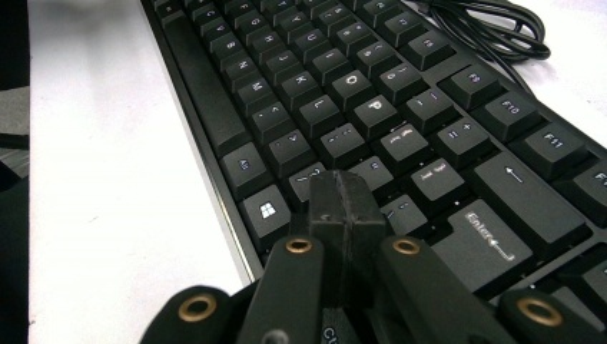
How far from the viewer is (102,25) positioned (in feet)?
0.77

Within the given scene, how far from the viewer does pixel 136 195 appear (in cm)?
15.0

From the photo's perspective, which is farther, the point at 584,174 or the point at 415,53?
the point at 415,53

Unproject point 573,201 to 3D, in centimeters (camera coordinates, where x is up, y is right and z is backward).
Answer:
(-0.9, 8.7, -9.9)

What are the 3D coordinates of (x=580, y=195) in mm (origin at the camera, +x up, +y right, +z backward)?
(-8, 88, -98)

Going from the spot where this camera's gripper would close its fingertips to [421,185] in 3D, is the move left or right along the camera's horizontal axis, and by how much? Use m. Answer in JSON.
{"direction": "right", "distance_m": 0.032}

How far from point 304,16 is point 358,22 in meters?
0.03

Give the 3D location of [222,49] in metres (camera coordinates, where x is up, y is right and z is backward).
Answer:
(0.066, -0.044, -0.168)

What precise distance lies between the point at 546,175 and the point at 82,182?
0.20m

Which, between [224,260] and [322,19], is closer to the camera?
[224,260]

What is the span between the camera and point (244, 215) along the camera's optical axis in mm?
119

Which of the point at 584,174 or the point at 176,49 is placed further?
the point at 176,49

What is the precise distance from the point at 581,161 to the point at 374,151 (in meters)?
0.07

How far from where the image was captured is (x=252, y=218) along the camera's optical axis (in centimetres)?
11.5

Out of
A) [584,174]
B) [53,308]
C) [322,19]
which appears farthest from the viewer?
[322,19]

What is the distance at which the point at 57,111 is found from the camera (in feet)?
0.64

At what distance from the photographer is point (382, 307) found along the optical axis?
0.07 meters

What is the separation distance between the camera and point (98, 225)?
0.14m

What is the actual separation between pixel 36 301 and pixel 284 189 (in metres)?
0.12

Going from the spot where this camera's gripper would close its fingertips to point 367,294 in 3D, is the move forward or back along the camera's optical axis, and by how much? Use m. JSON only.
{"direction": "back", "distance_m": 0.038}

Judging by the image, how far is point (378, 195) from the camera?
0.11m

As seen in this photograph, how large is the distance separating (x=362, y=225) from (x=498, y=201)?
5.9 centimetres

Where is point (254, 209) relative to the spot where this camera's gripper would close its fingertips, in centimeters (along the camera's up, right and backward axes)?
(-0.8, -2.7, -0.5)

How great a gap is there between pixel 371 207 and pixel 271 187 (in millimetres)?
52

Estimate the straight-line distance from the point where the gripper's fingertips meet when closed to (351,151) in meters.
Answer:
0.02

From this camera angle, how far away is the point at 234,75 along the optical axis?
156mm

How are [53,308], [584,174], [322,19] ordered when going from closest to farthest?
[584,174] < [53,308] < [322,19]
